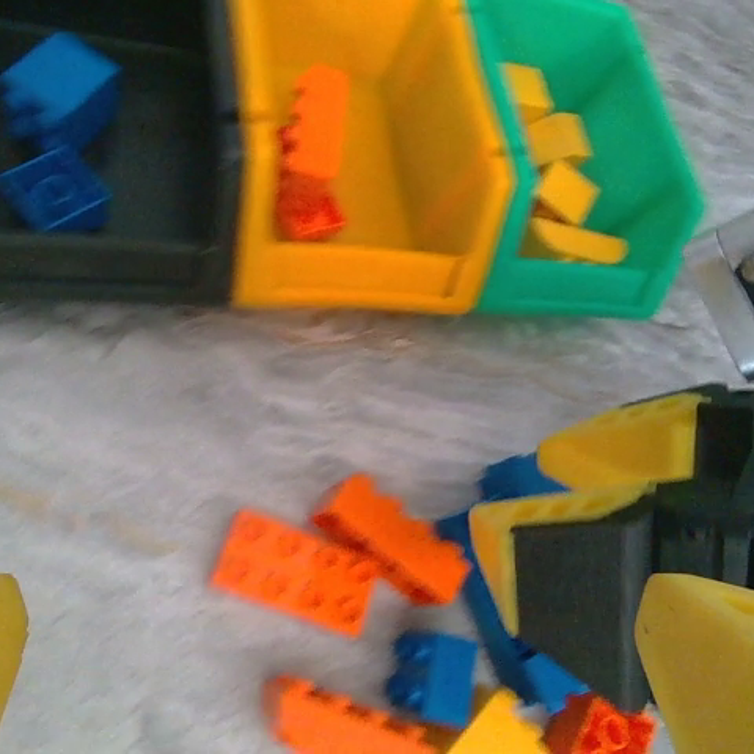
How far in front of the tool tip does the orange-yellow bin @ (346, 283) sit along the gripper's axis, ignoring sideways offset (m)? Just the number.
0.202
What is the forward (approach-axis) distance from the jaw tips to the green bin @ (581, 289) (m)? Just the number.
0.243
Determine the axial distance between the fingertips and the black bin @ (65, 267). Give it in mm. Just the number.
167
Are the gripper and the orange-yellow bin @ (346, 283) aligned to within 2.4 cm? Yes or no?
Yes
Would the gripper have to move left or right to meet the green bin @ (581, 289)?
right
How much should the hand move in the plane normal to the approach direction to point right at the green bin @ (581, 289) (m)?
right by 0.132, then down by 0.025
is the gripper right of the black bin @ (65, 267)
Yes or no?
Yes
